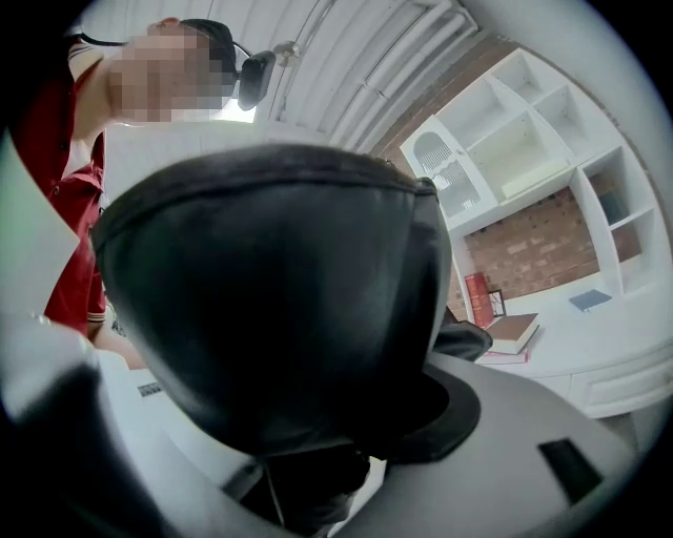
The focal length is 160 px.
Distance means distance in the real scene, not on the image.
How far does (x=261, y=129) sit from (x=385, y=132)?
4.130ft

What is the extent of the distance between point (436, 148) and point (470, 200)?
35.9cm

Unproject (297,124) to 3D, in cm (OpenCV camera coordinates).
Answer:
(-45.9, -157.7, 136.1)

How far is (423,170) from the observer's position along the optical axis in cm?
76.2

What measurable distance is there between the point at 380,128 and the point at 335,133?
44.7 cm

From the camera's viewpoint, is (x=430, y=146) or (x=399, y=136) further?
(x=399, y=136)

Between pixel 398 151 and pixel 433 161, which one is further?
pixel 398 151

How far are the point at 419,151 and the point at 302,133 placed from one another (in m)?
1.32

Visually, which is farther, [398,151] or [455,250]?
[398,151]

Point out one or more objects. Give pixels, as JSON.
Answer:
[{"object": "umbrella", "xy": [273, 304]}]

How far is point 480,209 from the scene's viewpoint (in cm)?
54.6

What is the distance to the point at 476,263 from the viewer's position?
31.84 inches

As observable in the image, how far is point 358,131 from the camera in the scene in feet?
4.10

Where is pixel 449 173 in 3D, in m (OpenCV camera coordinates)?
(0.564, -0.481, 0.644)

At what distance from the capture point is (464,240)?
2.843 ft

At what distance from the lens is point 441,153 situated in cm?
65.3

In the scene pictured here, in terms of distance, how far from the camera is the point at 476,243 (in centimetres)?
79.8

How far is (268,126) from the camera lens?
1.22m
